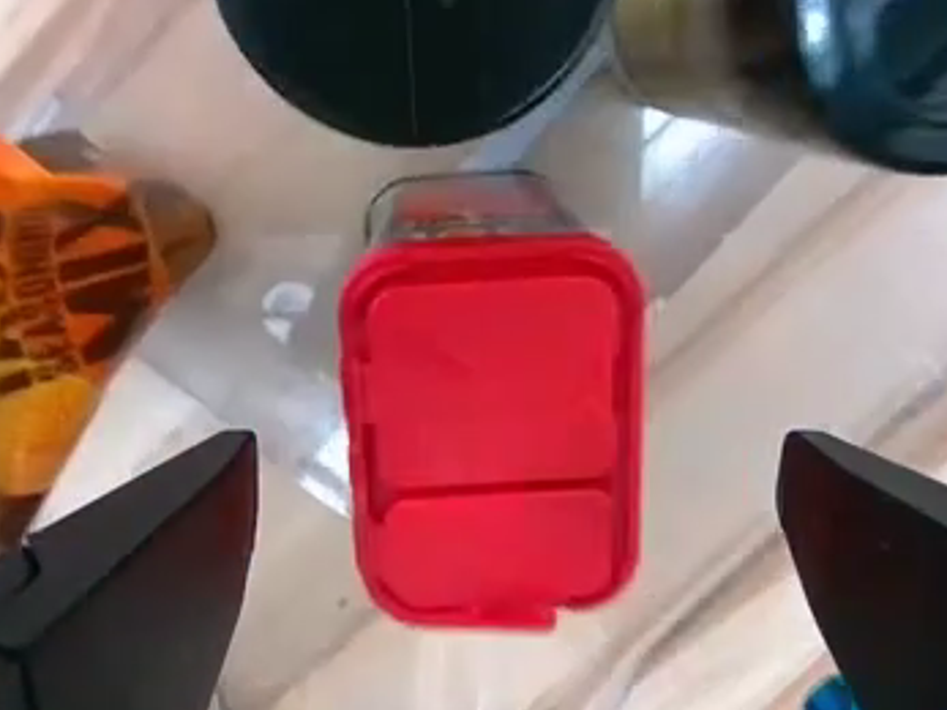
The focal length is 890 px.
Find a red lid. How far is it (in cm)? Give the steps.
Position in the image: (487, 320)
Edges: (350, 431), (639, 431)
Size in the image = 639 - 350 = 289 px
True size ≈ 4.4 cm
Depth = focal length · true size / size in the image = 890 · 4.4 / 289 = 13.6 cm
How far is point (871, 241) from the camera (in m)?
0.217
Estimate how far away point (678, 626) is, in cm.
24.9
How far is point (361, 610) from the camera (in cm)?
24.5
